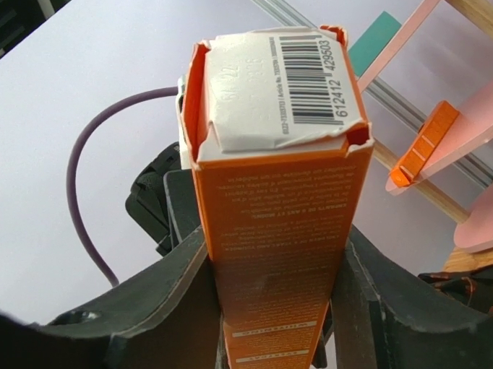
distance, fingertips to the orange toothpaste carton at column 276, row 127 ... 6.7 cm.
